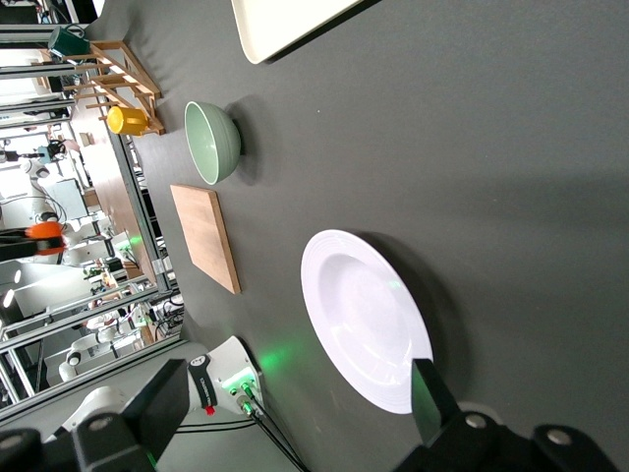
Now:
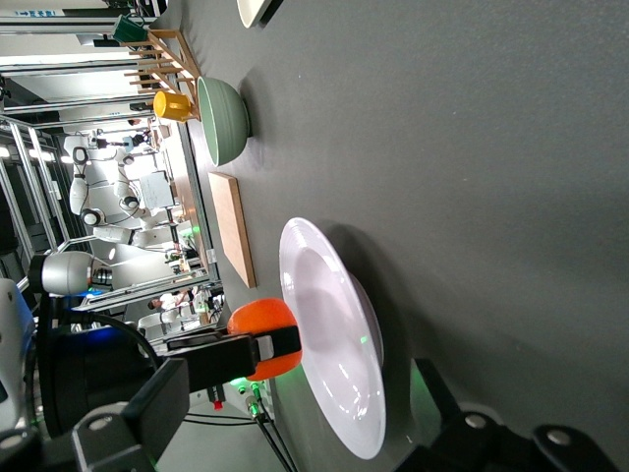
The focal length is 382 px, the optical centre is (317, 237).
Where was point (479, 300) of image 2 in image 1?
[506, 279]
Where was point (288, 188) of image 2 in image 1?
[297, 202]
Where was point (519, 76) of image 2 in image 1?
[538, 137]
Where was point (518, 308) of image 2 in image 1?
[538, 281]
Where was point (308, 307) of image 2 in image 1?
[331, 302]
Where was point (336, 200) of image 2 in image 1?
[361, 212]
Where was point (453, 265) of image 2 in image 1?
[484, 258]
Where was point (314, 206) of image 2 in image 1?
[331, 218]
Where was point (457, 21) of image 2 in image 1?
[488, 96]
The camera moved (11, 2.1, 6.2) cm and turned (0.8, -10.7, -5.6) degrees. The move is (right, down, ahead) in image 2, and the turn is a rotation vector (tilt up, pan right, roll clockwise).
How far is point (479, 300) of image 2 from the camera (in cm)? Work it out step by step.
In image 1: (506, 279)
Lens distortion: small
Without the rotation = (506, 279) rotated by (-0.8, 10.7, 5.6) degrees = (599, 314)
Parallax in x = 599 - 479 = 120 px
Pixels from centre = 599 - 317 = 282 px
Depth = (focal length · move right - pixels from centre · move ahead) / parallax = (382 · 11 - 282 · 6.2) / 120 = (4202 - 1748.4) / 120 = 2453.6 / 120 = 20.4 cm
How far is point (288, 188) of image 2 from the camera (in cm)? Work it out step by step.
In image 1: (297, 202)
Lens distortion: small
Without the rotation = (297, 202) rotated by (-0.8, 10.7, 5.6) degrees = (372, 209)
Parallax in x = 372 - 288 = 84 px
Pixels from centre = 372 - 317 = 55 px
Depth = (focal length · move right - pixels from centre · move ahead) / parallax = (382 · 11 - 55 · 6.2) / 84 = (4202 - 341) / 84 = 3861 / 84 = 46.0 cm
